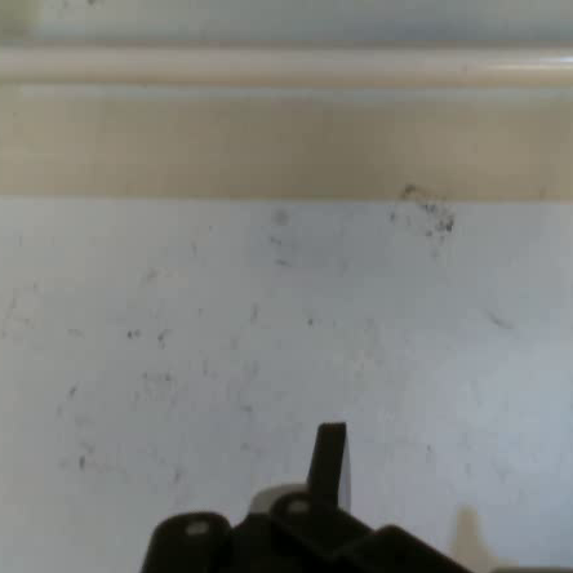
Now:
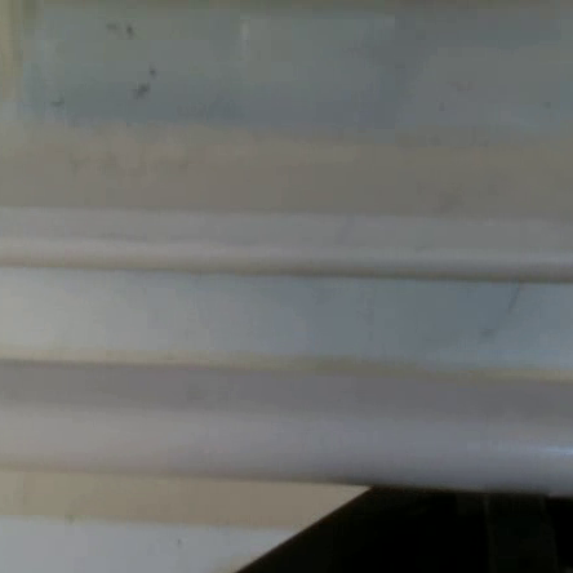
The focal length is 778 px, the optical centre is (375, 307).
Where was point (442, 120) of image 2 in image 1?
out of view
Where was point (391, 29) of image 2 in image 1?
out of view
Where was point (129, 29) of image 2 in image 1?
out of view
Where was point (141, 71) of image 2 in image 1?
out of view
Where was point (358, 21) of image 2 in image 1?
out of view
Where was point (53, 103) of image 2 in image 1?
out of view
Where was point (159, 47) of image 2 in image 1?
out of view
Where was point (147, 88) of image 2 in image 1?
out of view
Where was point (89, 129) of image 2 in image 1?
out of view
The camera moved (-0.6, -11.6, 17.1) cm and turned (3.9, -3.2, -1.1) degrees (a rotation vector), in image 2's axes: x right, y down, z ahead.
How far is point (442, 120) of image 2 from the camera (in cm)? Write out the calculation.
Same point in image 1: out of view, so can't triangulate
Depth by eye ≈ 30.4 cm
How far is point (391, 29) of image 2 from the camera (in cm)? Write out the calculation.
Same point in image 1: out of view, so can't triangulate
Depth by eye ≈ 31.3 cm
